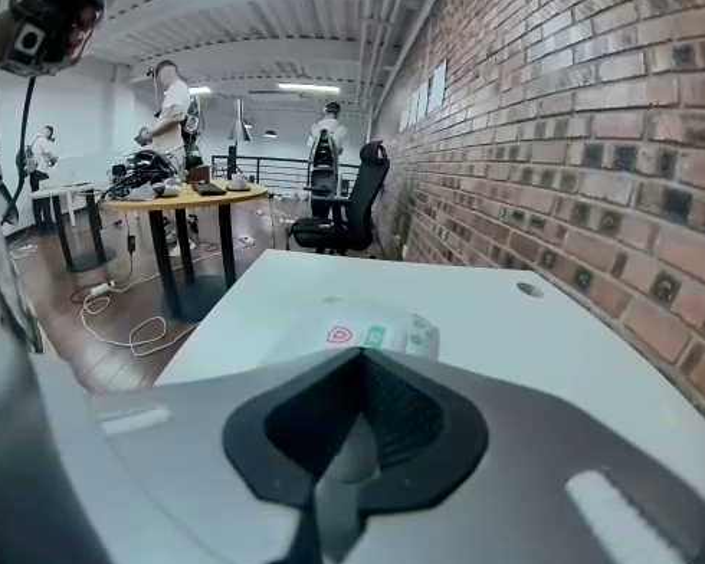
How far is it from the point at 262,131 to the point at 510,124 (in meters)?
4.982

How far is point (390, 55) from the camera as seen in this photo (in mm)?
2020

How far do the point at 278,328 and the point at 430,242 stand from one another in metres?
0.987

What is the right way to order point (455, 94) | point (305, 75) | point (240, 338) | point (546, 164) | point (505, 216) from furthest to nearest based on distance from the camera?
1. point (305, 75)
2. point (455, 94)
3. point (505, 216)
4. point (546, 164)
5. point (240, 338)

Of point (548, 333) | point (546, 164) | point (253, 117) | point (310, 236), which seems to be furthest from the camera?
point (253, 117)

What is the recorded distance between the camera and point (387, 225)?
2.207 m

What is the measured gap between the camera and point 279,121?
12.026 feet

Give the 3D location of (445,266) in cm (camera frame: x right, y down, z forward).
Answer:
(18.1, -2.6, 40.3)

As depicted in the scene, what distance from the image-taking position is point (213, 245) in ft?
6.769

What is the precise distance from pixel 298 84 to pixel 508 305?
443.7cm

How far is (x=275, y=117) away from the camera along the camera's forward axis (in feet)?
11.842

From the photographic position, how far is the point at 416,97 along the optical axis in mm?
1279

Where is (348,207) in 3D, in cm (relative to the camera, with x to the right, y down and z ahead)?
(-2.7, -50.2, 141.4)

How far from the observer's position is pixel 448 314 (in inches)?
10.84

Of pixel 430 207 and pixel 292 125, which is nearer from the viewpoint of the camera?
pixel 430 207

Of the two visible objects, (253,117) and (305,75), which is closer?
(305,75)

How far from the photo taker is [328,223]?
1650 millimetres

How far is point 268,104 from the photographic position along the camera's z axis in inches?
135.21

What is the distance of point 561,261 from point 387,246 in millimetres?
1813

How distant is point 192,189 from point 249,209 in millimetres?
2888

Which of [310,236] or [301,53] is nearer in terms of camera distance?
[310,236]

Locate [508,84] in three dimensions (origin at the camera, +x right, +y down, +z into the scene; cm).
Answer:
(47.8, -58.0, 39.5)

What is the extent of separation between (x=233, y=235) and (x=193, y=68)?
136.93 inches
